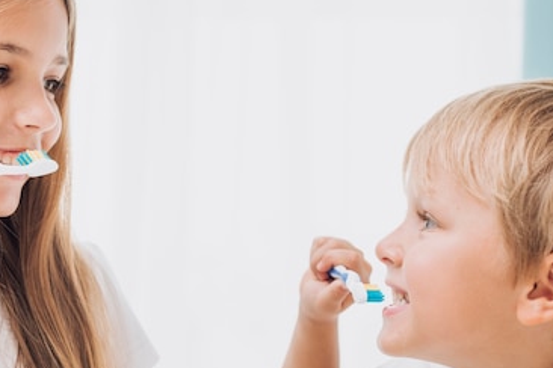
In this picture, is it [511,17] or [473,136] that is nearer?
[473,136]

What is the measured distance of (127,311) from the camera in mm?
1211

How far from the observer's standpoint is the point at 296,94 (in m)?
2.14

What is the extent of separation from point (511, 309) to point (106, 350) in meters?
0.48

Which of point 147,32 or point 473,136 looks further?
point 147,32

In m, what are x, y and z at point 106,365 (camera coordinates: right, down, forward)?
(-0.20, 0.22, 1.13)

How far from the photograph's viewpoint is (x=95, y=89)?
212 cm

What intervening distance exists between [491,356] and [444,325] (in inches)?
2.5

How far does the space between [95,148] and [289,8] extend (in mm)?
528

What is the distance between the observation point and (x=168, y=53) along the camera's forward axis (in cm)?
212

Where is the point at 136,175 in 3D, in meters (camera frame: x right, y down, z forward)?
(-0.31, -0.02, 2.11)

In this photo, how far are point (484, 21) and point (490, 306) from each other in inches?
51.2

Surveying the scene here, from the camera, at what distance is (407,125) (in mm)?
2163

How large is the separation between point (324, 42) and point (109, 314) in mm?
1122

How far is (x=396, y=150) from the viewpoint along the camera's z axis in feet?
7.08

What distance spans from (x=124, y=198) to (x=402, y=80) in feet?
2.19

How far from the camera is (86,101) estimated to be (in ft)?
6.95

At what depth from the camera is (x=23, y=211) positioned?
3.65 ft

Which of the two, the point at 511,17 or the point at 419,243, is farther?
the point at 511,17

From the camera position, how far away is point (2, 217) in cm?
112

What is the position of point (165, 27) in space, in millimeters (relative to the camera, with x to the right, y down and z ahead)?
(-244, -343, 2118)
